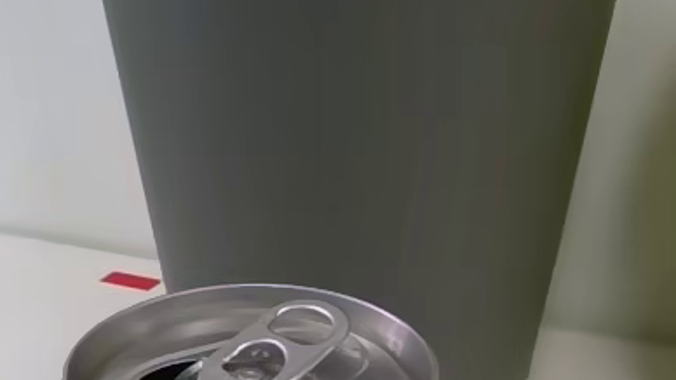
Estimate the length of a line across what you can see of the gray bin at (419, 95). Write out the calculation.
Real size ≈ 16.9 cm
Opposite edges: (118, 69), (571, 182)
Size in pixels = √((571 - 118)² + (182 - 69)²) = 467 px
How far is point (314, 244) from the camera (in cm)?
22.1
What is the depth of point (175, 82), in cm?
21.4
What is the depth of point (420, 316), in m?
0.23
